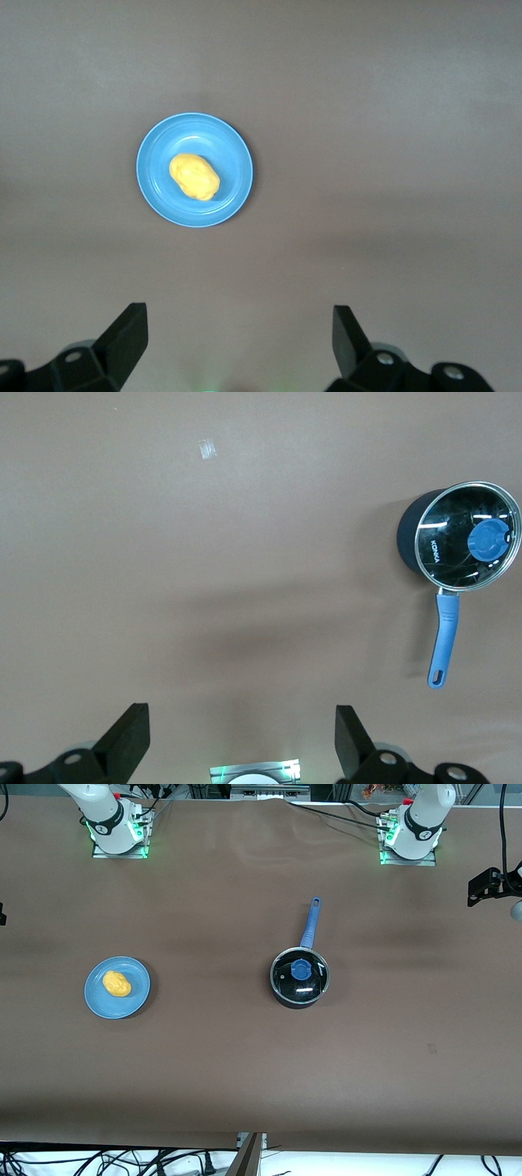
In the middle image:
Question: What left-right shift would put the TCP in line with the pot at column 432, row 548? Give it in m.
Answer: Right by 0.275 m.

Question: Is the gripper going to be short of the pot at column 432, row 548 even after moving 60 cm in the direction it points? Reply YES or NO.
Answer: NO.

